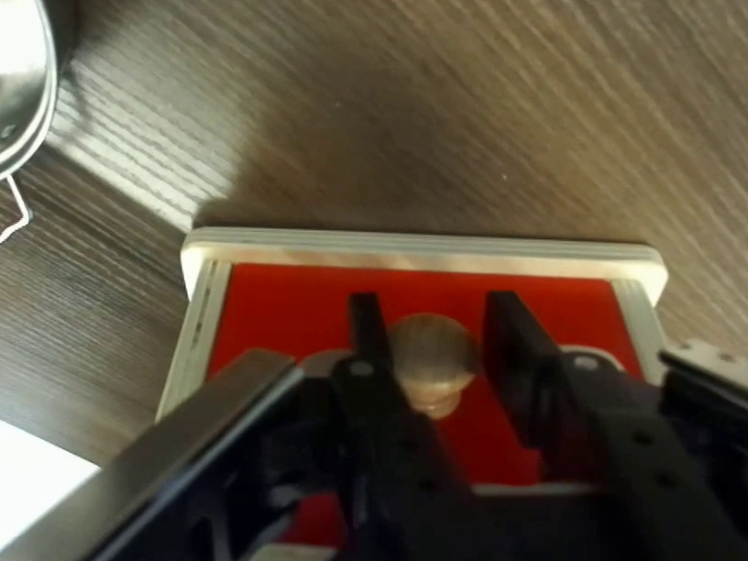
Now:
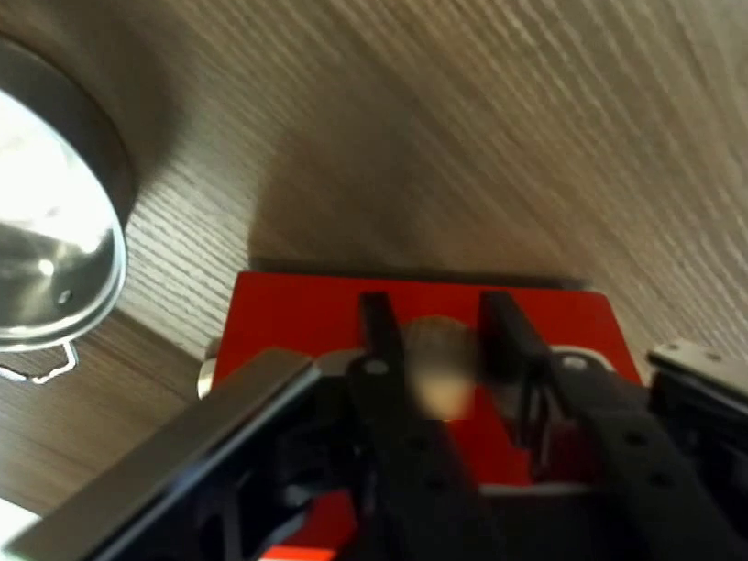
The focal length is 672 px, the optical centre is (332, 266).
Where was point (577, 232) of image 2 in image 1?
[618, 9]
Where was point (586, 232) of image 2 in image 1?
[628, 8]
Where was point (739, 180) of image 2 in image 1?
out of view
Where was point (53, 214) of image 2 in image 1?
out of view
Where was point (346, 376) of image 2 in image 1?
on the gripper
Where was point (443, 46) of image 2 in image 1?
out of view
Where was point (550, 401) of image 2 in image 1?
on the gripper
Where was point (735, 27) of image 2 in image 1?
out of view
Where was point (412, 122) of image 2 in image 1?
out of view
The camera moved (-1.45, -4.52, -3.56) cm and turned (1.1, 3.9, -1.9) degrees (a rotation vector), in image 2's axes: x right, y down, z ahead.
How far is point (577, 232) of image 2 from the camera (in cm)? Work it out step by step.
Match in image 1: (618, 9)
Lens distortion: small
With the camera's turn undone = (618, 9) rotated by (-1.1, -3.9, 1.9) degrees = (571, 39)
Parallax in y = 39 - 232 = -193 px
Pixels from centre = 39 - 266 = -227 px
Depth = (focal length × move down - pixels from centre × move ahead) / parallax = (672 × (-4.52) - (-227) × (-3.56)) / (-193) = (-3037.44 - 808.12) / (-193) = -3845.56 / (-193) = 19.9 cm
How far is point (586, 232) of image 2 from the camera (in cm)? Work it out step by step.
Match in image 1: (628, 8)
Lens distortion: small
With the camera's turn undone = (628, 8) rotated by (-1.1, -3.9, 1.9) degrees = (581, 38)
Parallax in y = 38 - 232 = -194 px
Pixels from centre = 38 - 266 = -228 px
Depth = (focal length × move down - pixels from centre × move ahead) / parallax = (672 × (-4.52) - (-228) × (-3.56)) / (-194) = (-3037.44 - 811.68) / (-194) = -3849.12 / (-194) = 19.8 cm
